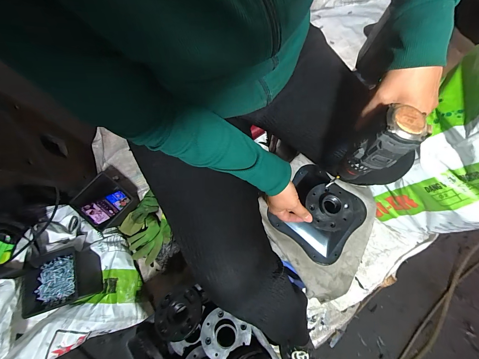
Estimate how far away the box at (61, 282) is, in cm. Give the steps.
Edge pixels: (20, 291), (100, 263)
Actual size ≈ 22.0 cm
Apparent size = √((100 − 20)² + (291 − 263)²) = 85 px
Focal length ≈ 240 px
Distance = focal length × actual size / apparent size = 240 × 22.0 / 85 = 62.1 cm
